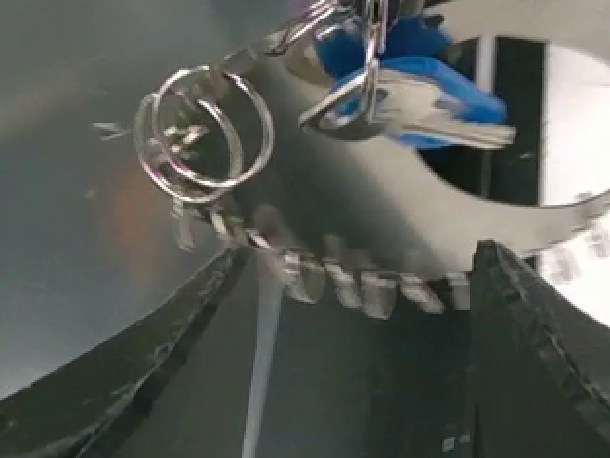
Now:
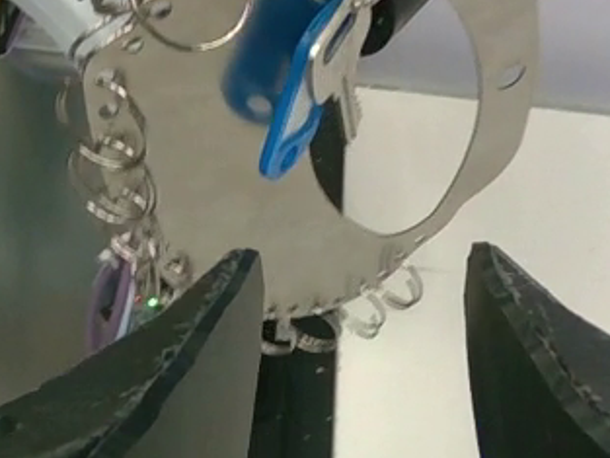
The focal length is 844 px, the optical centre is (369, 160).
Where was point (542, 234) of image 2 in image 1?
out of view
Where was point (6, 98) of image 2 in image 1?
out of view
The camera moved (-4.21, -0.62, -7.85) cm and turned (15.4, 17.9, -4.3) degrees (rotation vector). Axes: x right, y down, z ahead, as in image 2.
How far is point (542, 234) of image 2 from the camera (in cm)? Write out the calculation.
Match in image 1: out of view, so can't triangulate
Depth by eye ≈ 74.4 cm
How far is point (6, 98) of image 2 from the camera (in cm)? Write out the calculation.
Match in image 1: out of view, so can't triangulate
Depth by eye ≈ 75.3 cm
